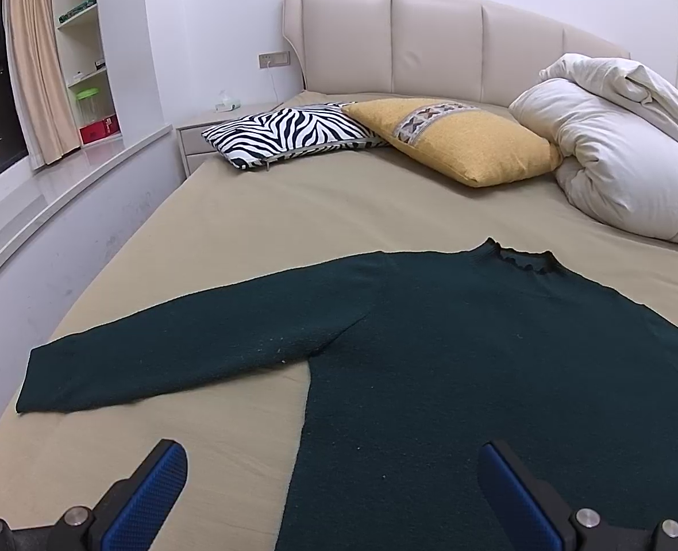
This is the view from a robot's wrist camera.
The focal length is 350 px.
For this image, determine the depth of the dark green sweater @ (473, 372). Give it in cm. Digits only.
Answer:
26.3
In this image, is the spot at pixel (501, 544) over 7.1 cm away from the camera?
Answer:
Yes.
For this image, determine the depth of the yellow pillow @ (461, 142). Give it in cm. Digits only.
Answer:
56.2
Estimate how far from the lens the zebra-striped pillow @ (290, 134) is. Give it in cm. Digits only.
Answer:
66.1
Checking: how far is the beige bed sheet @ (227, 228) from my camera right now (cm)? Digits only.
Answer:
47.1
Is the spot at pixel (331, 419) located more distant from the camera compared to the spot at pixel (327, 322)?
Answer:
No.
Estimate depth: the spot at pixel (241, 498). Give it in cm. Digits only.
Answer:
18.9
